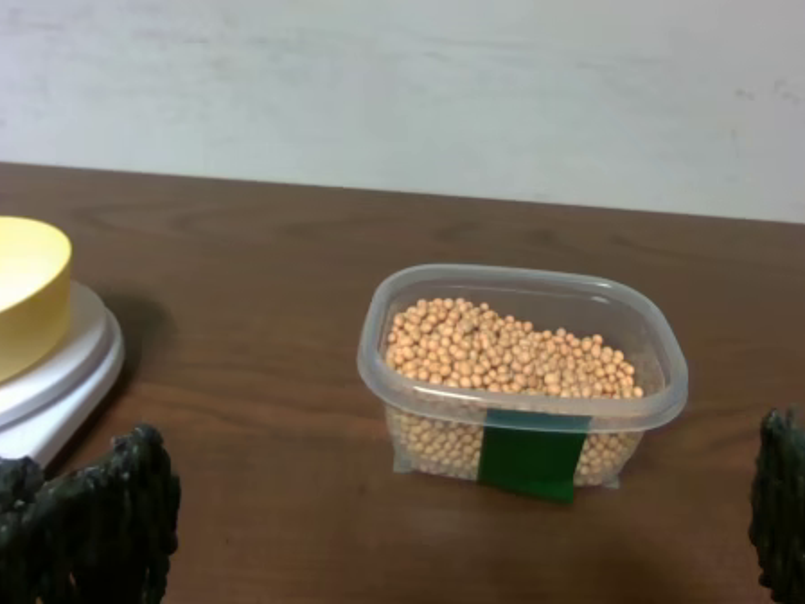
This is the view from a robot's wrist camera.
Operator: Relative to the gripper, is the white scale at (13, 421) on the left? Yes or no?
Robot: Yes.
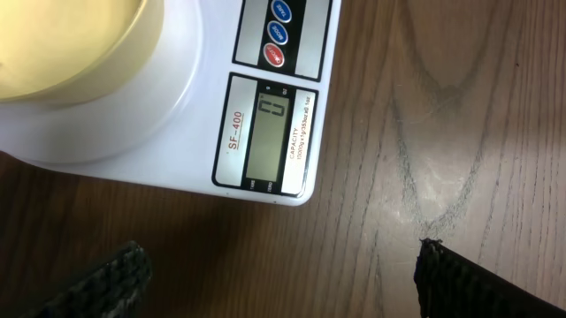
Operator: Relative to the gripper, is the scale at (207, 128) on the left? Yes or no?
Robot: Yes.
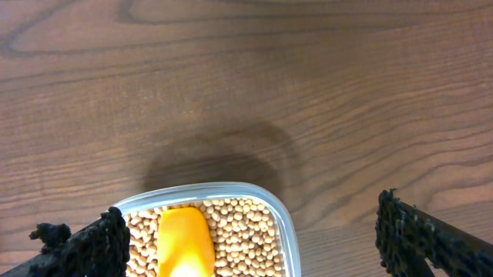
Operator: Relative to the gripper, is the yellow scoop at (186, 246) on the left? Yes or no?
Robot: Yes.
